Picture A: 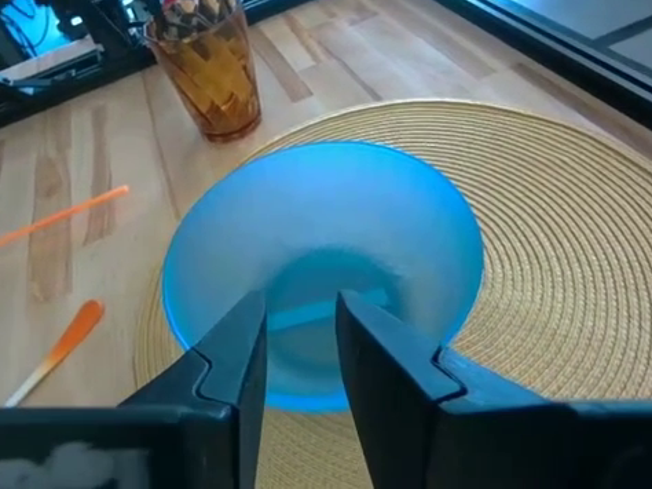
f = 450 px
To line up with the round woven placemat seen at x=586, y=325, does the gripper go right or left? right
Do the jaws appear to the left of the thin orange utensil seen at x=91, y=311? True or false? false
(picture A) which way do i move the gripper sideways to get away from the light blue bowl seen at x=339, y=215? left
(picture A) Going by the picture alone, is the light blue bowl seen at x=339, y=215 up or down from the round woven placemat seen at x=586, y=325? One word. up
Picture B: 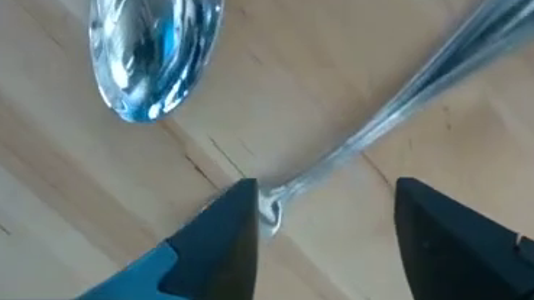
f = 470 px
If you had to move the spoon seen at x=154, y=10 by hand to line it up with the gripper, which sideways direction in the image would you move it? right
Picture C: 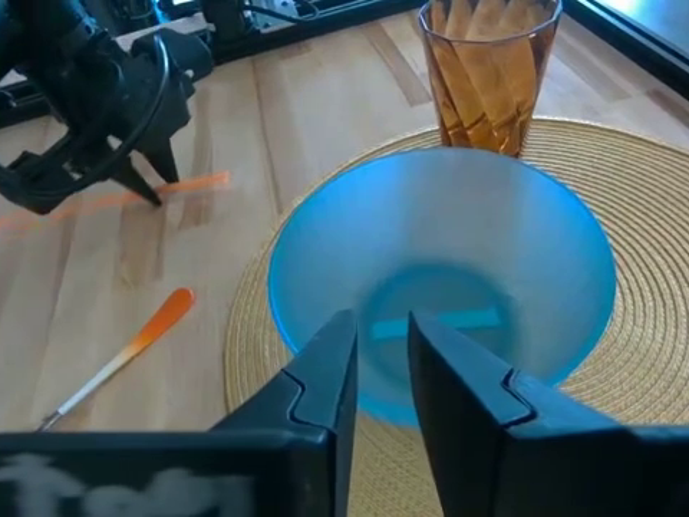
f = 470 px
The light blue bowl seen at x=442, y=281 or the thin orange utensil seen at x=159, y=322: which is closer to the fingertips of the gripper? light blue bowl
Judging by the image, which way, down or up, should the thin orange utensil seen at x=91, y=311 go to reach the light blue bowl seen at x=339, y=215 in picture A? up
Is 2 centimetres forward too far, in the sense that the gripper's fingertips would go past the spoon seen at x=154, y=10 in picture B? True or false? false
